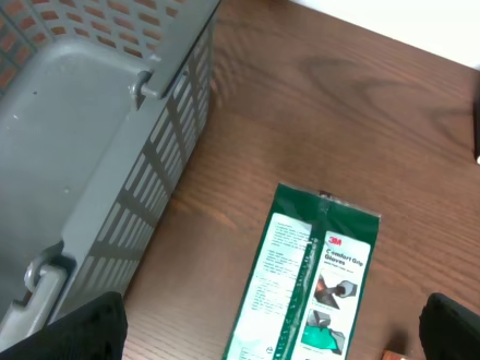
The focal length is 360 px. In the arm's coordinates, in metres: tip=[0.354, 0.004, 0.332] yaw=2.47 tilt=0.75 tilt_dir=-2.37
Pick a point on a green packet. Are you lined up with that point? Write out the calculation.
Green packet: at (291, 337)
Going straight down, the gripper lands at: (235, 294)
Gap right in the picture ≈ 0.064 m
Gap up in the picture ≈ -0.047 m
Picture right, in the arm's axes = (cos(yaw), sin(yaw)) = (cos(2.47), sin(2.47)) = (-0.783, 0.622)
Picture up, in the arm's axes = (-sin(yaw), cos(yaw)) = (-0.622, -0.783)
Move = gap right · picture right + gap up · picture up = 0.064 · (-0.783, 0.622) + (-0.047) · (-0.622, -0.783) = (-0.021, 0.077) m
New position = tip + move = (0.354, 0.004) + (-0.021, 0.077) = (0.333, 0.081) m
Length of the move = √((-0.021)² + 0.077²) = 0.080 m
Lined up (within 0.02 m)? 0.080 ≥ 0.02, so no
